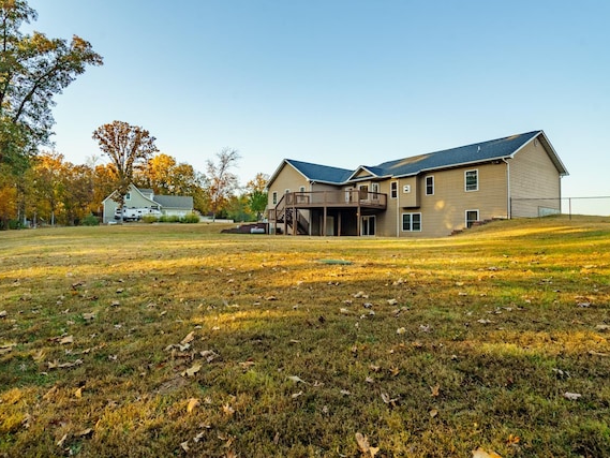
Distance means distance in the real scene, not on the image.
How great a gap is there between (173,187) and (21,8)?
47.1 metres

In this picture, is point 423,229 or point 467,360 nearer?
point 467,360

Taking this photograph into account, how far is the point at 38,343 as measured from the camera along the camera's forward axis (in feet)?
12.6

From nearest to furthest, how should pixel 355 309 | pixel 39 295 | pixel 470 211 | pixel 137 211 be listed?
1. pixel 355 309
2. pixel 39 295
3. pixel 470 211
4. pixel 137 211

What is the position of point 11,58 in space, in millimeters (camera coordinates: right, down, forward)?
(-16441, -9561, 19864)

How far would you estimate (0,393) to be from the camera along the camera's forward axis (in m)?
2.85

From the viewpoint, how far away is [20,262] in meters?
9.53

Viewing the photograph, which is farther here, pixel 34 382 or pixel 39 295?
pixel 39 295

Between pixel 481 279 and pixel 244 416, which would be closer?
pixel 244 416

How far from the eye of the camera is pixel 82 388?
2.88m

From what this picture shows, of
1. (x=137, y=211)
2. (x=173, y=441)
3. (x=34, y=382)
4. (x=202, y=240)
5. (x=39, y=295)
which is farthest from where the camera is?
(x=137, y=211)

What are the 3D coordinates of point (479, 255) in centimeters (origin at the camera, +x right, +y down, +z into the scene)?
(461, 70, 899)

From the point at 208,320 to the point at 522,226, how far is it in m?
17.5

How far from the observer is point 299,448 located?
2.08 metres

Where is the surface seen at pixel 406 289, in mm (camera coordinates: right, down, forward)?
(1667, 978, 5601)

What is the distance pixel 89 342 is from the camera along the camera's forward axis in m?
3.87

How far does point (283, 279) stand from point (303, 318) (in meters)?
2.27

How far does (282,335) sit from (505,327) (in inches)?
97.1

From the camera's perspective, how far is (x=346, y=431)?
7.26 feet

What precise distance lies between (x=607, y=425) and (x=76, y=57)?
28.4m

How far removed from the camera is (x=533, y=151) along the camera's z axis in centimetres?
2178

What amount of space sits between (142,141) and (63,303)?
144 ft

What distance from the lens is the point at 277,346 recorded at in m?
3.55
